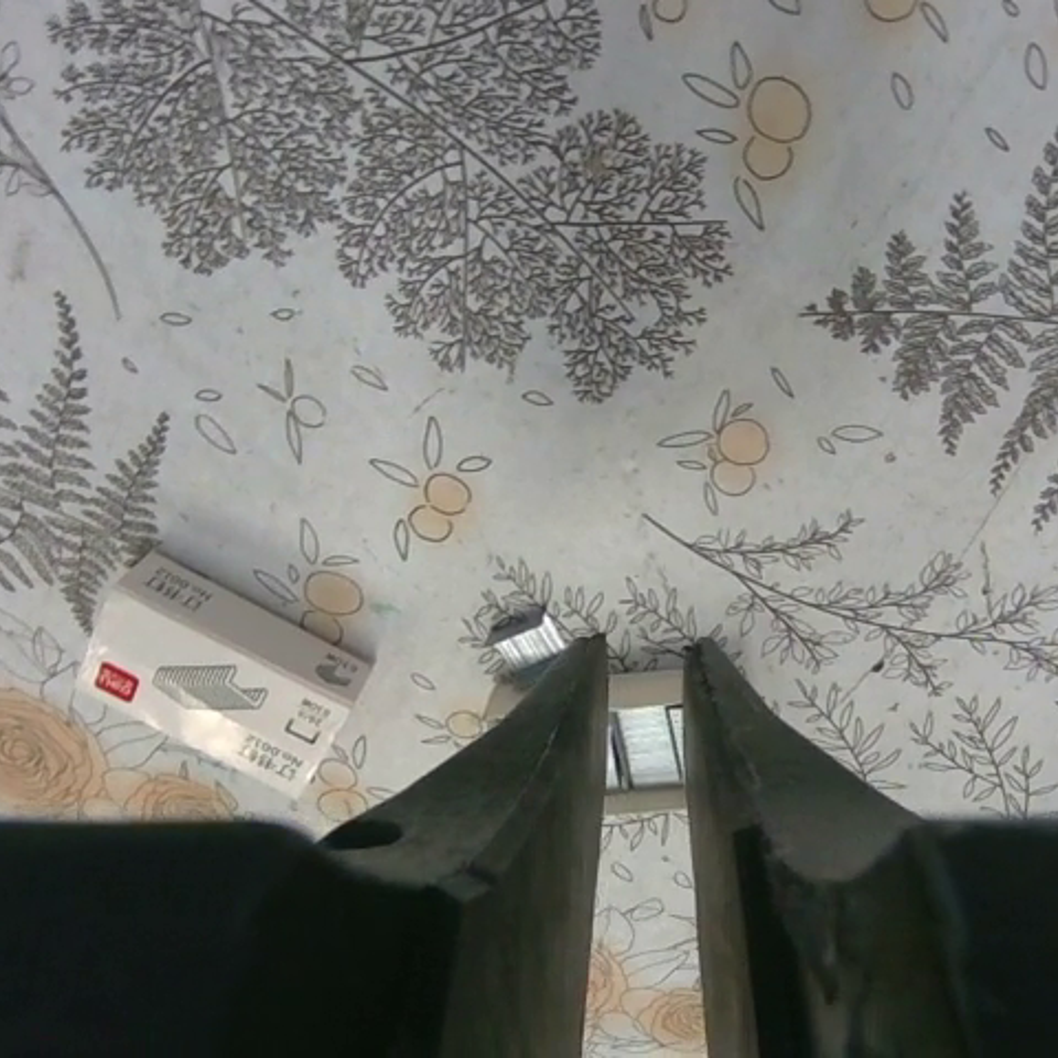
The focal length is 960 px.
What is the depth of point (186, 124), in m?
0.17
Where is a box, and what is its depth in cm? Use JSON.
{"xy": [201, 662], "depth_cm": 19.8}
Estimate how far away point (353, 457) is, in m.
0.19
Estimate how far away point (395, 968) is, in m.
0.04
